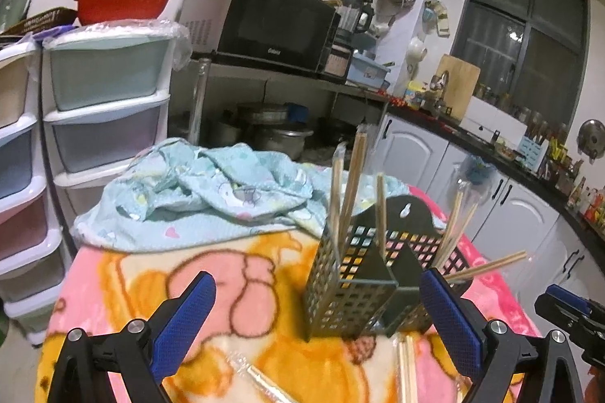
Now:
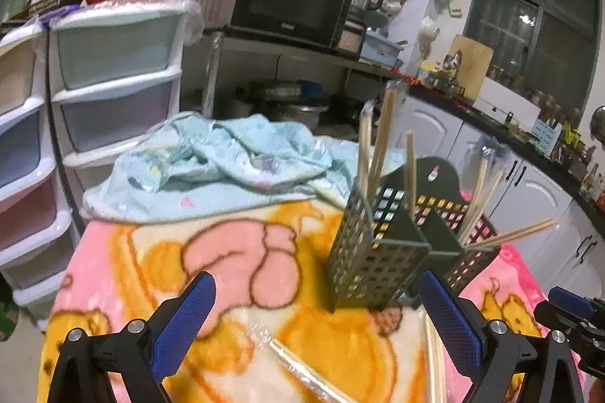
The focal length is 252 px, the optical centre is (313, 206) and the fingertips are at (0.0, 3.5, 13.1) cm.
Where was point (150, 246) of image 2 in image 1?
[137, 274]
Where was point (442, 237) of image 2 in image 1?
[412, 272]
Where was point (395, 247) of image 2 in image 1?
[363, 285]
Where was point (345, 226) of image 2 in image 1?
[318, 262]
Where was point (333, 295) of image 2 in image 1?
[308, 325]
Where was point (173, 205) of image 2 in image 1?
[158, 235]
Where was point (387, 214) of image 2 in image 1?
[360, 249]
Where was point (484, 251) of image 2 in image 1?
[456, 283]
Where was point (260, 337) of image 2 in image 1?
[239, 364]
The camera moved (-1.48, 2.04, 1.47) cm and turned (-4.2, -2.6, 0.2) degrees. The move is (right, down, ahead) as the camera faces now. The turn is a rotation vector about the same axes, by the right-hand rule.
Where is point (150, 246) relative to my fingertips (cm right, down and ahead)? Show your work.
In image 1: (137, 274)
Lens distortion: too large to triangulate
Depth by eye ≈ 24.9 cm
Right of the camera ≈ -19.3 cm
Down from the camera ≈ 4.6 cm
From the fingertips = (right, down, depth) − fingertips = (-19.3, 4.6, 24.9) − (0.0, 3.5, 13.1) = (-19.3, 1.1, 11.8) cm
If I closed now, would that point be between the fingertips? no
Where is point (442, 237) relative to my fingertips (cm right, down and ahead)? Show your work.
In image 1: (412, 272)
Lens distortion: too large to triangulate
Depth by eye ≈ 25.0 cm
Right of the camera ≈ 14.1 cm
Down from the camera ≈ 3.4 cm
From the fingertips = (right, down, depth) − fingertips = (14.1, 3.4, 25.0) − (0.0, 3.5, 13.1) = (14.1, -0.1, 11.9) cm
If I closed now, would that point be between the fingertips? no
